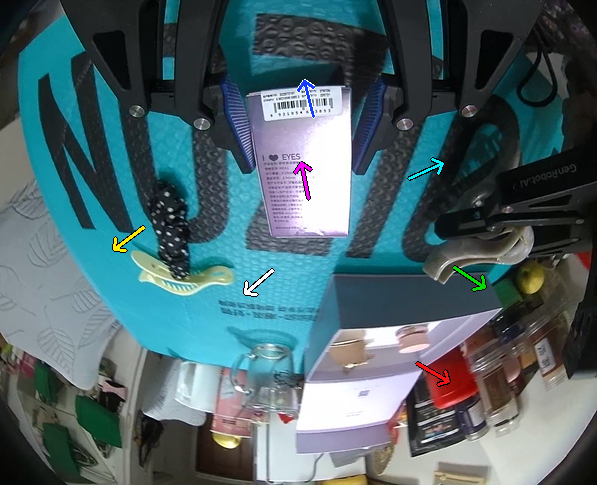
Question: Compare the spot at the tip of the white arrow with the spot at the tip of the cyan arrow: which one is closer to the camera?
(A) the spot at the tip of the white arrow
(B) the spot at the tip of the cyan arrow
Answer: B

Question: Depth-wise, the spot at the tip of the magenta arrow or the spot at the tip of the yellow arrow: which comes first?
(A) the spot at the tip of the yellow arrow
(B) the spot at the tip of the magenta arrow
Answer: B

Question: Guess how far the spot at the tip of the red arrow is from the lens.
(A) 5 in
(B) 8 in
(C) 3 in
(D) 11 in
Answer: D

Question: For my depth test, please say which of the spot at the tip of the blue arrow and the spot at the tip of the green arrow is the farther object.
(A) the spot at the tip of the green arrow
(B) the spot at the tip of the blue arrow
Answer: A

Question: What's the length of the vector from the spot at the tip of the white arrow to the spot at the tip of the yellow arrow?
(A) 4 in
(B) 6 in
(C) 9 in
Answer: B

